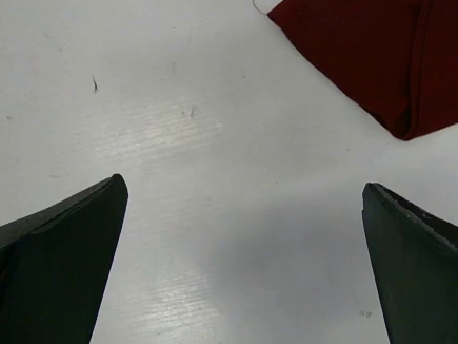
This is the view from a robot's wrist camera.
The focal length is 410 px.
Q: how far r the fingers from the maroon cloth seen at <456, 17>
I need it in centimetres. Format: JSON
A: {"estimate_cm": 29.2}
